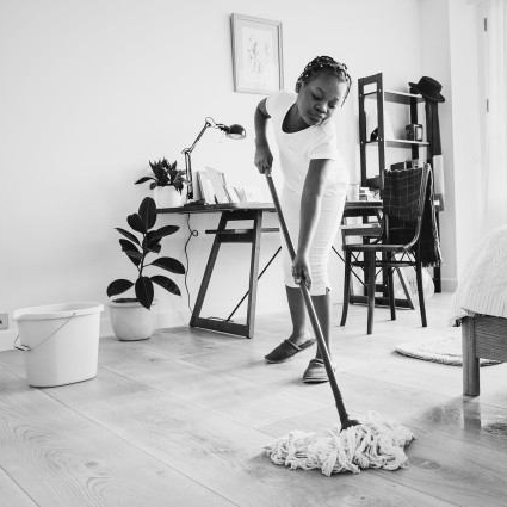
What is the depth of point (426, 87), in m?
4.707
